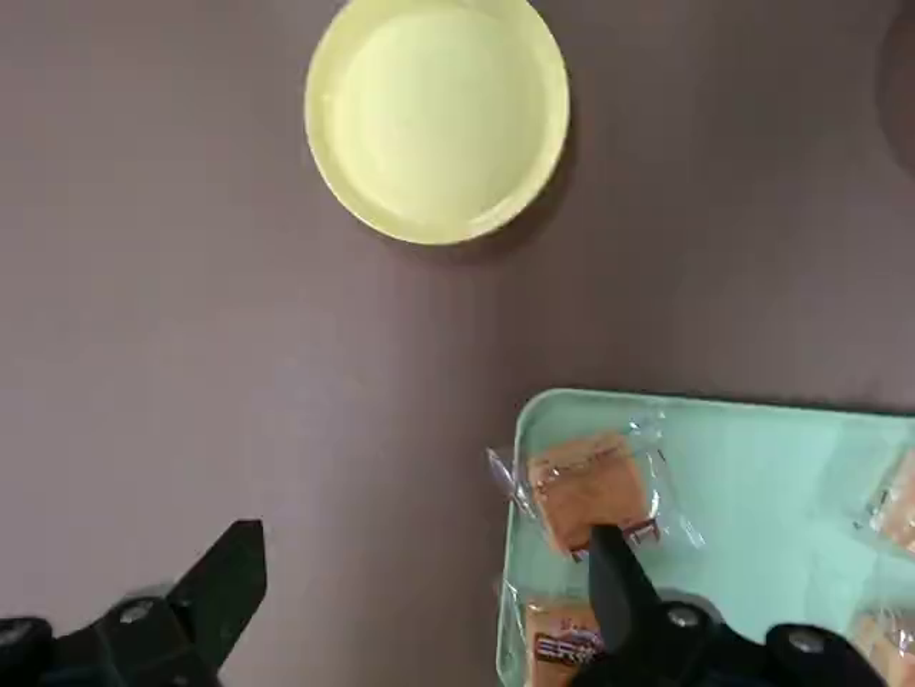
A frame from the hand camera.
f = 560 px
- What's the sideways correction so the jaws line up with the green tray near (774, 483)?
1: left 24.2 cm
2: right 24.2 cm
- 2
- what's the forward distance to the green tray from the fingertips along the gripper's axis
1: 25.8 cm
2: 5.7 cm
3: 12.2 cm
- 1
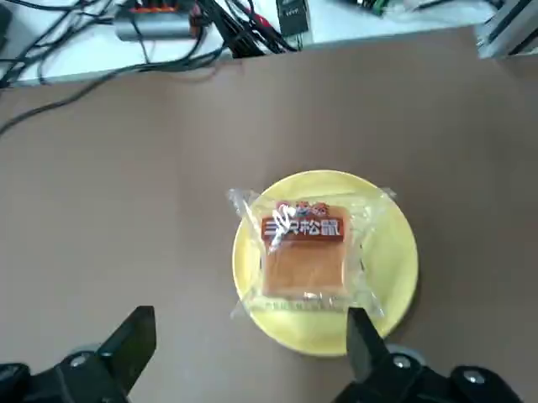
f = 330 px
- What's the sideways correction so the jaws line up with the yellow plate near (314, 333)?
1: left 5.1 cm
2: right 5.1 cm
- 2
- what's the forward distance to the yellow plate from the fingertips along the gripper's axis
1: 16.8 cm
2: 11.5 cm
- 1
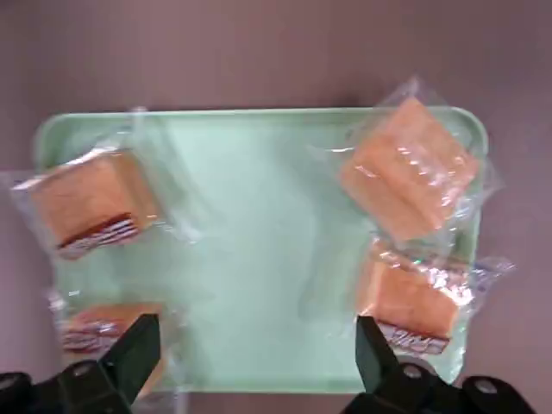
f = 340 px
- What's the sideways correction so the jaws line up with the green tray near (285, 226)? (Unit: centimeters)
- Right 1.2 cm.
- what's the forward distance to the green tray from the fingertips along the gripper's axis
1: 14.4 cm
2: 23.2 cm
- 1
